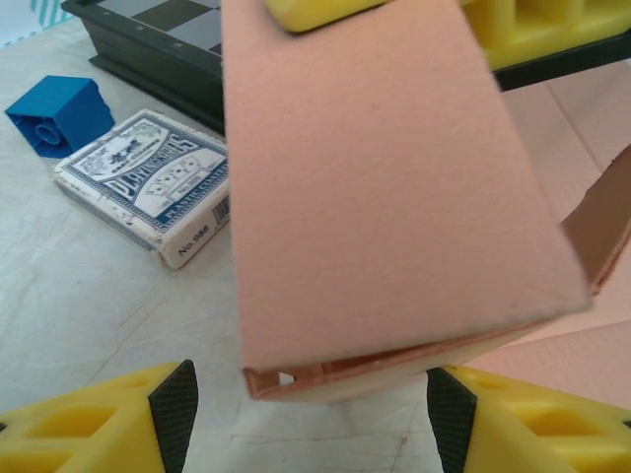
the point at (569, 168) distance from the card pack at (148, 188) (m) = 0.214
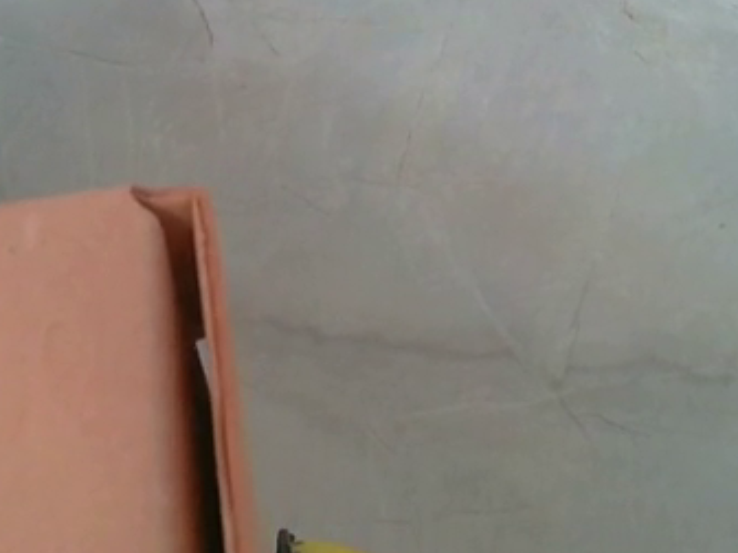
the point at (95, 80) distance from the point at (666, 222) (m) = 0.134
